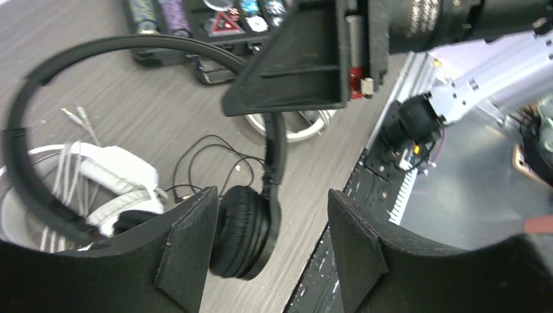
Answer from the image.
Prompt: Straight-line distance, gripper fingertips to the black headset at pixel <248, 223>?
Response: roughly 1.6 inches

